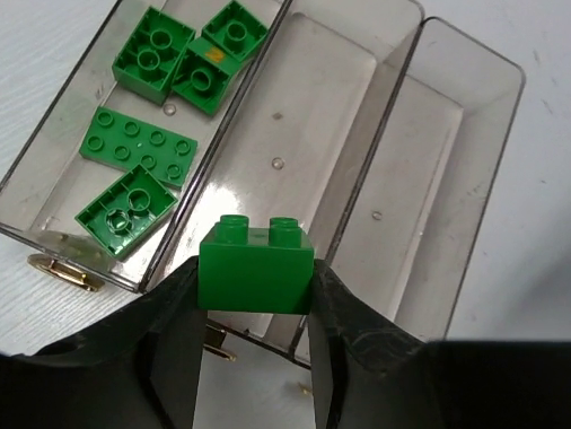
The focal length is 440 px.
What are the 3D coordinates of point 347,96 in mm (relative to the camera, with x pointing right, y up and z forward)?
(44, 85, 321)

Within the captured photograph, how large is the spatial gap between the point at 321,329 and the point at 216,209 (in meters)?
0.193

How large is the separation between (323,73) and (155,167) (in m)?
0.139

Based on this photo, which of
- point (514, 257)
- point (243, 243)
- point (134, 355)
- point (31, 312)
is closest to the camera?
point (134, 355)

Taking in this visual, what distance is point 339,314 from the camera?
0.094 meters

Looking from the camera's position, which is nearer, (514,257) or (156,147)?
(156,147)

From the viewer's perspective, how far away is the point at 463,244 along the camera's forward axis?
0.872 ft

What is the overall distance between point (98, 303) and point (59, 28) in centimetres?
17.5

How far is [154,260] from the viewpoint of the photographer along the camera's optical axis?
0.211 m

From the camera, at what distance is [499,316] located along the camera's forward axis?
0.321m

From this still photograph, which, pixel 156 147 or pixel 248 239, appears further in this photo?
pixel 156 147

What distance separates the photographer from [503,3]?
374mm

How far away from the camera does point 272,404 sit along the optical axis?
271 millimetres

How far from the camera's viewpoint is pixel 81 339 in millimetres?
79

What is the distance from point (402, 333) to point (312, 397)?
0.703ft

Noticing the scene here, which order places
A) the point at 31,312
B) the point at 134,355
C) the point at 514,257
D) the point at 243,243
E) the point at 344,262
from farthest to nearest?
the point at 514,257
the point at 344,262
the point at 31,312
the point at 243,243
the point at 134,355

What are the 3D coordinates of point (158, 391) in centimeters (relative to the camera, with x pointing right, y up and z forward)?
(-2.4, -3.4, 8.3)

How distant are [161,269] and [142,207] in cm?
4.0

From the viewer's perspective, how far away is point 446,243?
0.286 m

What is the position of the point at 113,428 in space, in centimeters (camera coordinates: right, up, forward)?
(-2.5, -3.1, 6.2)

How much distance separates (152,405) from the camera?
0.080 metres

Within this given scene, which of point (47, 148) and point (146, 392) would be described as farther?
point (47, 148)

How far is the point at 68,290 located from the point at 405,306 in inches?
8.37
